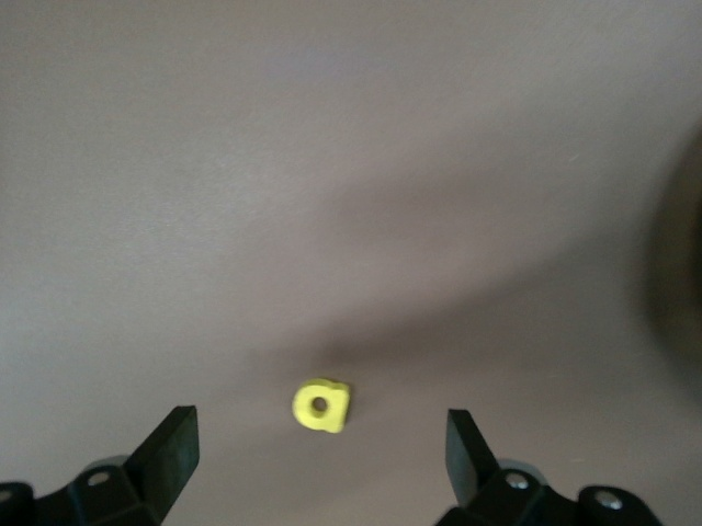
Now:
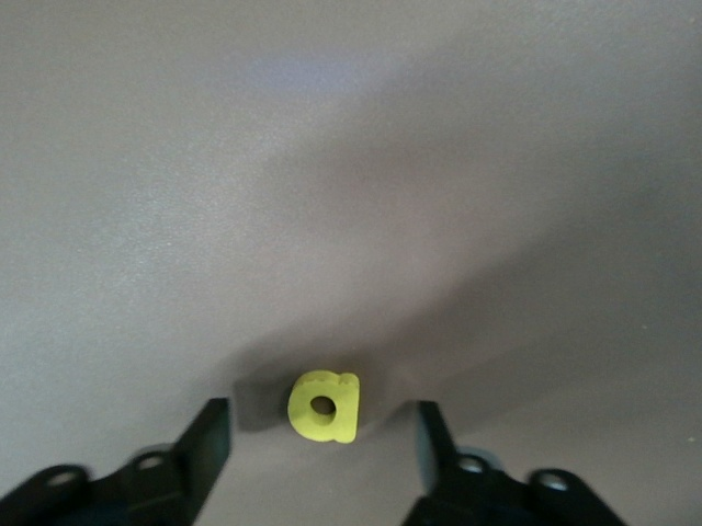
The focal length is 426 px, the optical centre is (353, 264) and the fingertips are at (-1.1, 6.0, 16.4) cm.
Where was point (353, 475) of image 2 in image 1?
[336, 456]
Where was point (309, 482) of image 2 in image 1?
[302, 459]
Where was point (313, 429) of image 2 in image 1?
[310, 420]
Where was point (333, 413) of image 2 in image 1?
[326, 410]
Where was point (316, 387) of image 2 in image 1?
[316, 390]
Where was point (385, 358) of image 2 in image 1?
[377, 363]
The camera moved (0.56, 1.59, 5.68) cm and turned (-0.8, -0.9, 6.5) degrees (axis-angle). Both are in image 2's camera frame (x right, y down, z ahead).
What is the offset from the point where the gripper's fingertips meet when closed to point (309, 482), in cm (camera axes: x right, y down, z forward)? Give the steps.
Match in image 1: (302, 459)
Lens distortion: small
Corrected for the turn = (302, 459) rotated by (0.8, 0.9, -6.5) degrees = (331, 456)
Shift in y = 456 - 482 = -26 px
Pixels from centre = 456 - 264 = 192 px
Depth = (focal length * move down - pixels from centre * move ahead) / shift = (426 * 1.59 - 192 * 5.68) / (-26) = (677.34 - 1090.56) / (-26) = -413.22 / (-26) = 15.9 cm
Right of the camera = (x - centre x) * depth / focal length = (309 - 353) * 15.9 / 426 = -1.6 cm
Down from the camera = (y - centre y) * depth / focal length = (482 - 264) * 15.9 / 426 = 8.1 cm
From the fingertips = (right, down, depth) - fingertips = (-1.6, 8.1, 15.9) - (-1.1, 6.0, 16.4) = (-0.5, 2.1, -0.5) cm
Between the fingers? no
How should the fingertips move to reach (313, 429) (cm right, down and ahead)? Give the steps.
Match in image 1: (310, 420)
Lens distortion: small, but the shift is too small to rely on once the turn is undone
Estimated depth: about 15.2 cm
Right of the camera = (x - centre x) * depth / focal length = (313 - 353) * 15.2 / 426 = -1.4 cm
Down from the camera = (y - centre y) * depth / focal length = (429 - 264) * 15.2 / 426 = 5.9 cm
From the fingertips = (right, down, depth) - fingertips = (-1.4, 5.9, 15.2) - (-1.1, 6.0, 16.4) = (-0.3, -0.1, -1.2) cm
Between the fingers? yes
